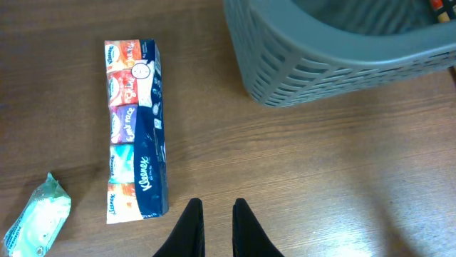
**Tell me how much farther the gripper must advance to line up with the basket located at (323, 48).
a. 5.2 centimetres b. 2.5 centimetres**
a

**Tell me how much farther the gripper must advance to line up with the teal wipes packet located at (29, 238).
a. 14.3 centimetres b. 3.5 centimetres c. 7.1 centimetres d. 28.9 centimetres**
a

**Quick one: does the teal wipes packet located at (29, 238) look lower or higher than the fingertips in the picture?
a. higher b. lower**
b

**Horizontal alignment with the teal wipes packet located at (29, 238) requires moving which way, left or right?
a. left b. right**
a

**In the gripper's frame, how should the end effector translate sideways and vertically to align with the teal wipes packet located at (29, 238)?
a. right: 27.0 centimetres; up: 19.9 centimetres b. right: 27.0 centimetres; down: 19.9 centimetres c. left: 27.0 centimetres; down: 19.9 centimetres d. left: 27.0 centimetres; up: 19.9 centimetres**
c

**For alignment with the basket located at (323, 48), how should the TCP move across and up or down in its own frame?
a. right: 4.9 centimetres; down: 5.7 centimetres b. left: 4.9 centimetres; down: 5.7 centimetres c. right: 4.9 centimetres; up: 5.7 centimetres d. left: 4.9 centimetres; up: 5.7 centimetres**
c

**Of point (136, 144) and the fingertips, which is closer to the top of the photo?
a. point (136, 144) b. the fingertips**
a

